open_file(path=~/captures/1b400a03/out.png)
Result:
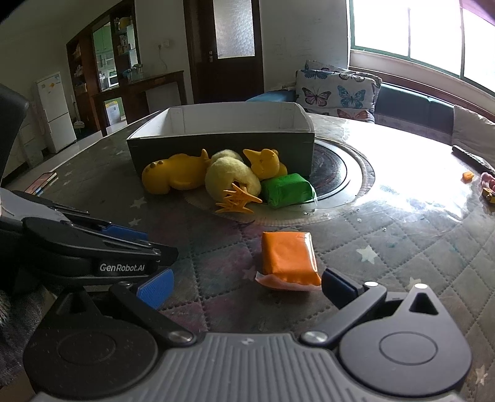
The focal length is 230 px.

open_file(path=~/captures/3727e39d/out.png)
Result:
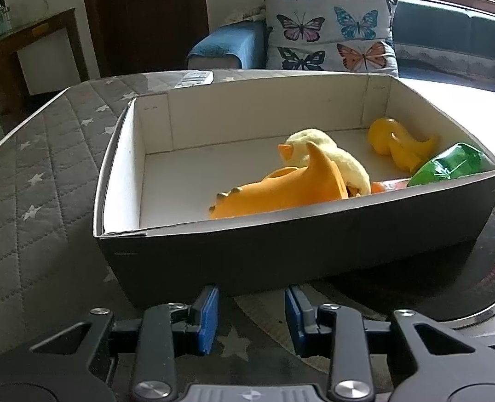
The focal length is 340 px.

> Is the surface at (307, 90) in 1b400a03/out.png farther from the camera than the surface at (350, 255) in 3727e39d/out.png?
Yes
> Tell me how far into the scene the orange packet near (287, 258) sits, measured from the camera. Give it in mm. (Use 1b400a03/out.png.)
Approx. 181 mm
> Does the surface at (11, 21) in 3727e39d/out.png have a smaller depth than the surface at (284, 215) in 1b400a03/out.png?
No
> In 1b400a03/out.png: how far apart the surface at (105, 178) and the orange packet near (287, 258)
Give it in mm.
Approx. 370 mm
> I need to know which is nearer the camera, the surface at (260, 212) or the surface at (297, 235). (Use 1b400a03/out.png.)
The surface at (297, 235)
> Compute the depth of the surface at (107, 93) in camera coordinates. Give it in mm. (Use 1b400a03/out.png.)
Approx. 1901 mm
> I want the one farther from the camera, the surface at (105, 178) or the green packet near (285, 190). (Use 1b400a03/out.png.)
The surface at (105, 178)
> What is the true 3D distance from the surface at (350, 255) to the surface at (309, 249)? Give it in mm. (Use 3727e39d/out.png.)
Approx. 33 mm
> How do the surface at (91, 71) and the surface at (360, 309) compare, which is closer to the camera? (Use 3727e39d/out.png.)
The surface at (360, 309)
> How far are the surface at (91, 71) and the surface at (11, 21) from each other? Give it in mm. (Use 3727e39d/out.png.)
Approx. 896 mm
